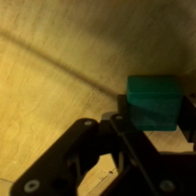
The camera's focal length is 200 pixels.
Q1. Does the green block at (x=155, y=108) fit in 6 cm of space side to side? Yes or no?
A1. Yes

